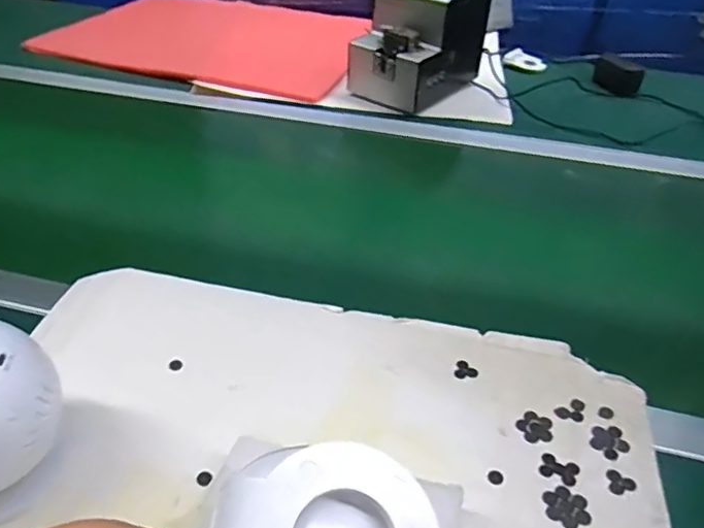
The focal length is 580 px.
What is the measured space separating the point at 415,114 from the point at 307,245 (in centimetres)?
46.9

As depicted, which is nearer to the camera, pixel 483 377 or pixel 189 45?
pixel 483 377

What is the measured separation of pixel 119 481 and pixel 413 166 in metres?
0.947

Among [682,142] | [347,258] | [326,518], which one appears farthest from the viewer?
[347,258]

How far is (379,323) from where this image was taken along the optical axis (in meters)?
0.507

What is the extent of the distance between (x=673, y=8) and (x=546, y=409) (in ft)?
3.176

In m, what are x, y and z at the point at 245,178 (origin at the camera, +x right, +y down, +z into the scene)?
(-0.213, -0.169, 1.164)

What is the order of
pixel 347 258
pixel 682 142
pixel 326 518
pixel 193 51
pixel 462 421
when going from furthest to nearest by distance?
pixel 347 258, pixel 193 51, pixel 682 142, pixel 462 421, pixel 326 518

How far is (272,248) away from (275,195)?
0.109 metres

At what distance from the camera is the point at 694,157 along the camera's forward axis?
0.817 metres

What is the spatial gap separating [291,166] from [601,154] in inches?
23.47

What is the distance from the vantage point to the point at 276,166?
3.873 ft

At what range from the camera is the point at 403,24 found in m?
0.844

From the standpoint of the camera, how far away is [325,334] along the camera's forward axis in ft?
1.629

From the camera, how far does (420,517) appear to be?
0.825ft

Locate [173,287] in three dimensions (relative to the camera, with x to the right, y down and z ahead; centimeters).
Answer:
(-16.1, 2.1, 51.8)

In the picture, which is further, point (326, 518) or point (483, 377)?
point (483, 377)

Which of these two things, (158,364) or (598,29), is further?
(598,29)

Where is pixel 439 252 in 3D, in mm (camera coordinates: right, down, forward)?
(188, -25, 1273)

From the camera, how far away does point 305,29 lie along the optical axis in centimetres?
117.9

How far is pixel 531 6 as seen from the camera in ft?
3.750

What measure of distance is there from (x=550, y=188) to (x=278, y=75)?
58.0cm

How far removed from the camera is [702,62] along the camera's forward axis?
1.149 metres
